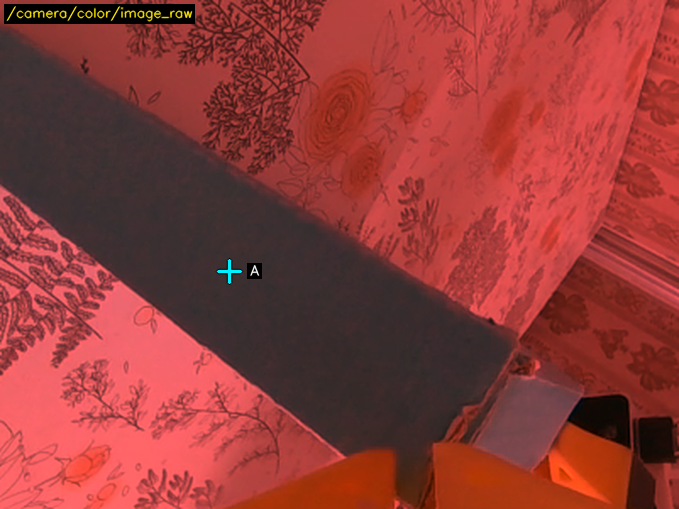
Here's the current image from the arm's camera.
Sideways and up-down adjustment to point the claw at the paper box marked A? left 3 cm / up 2 cm
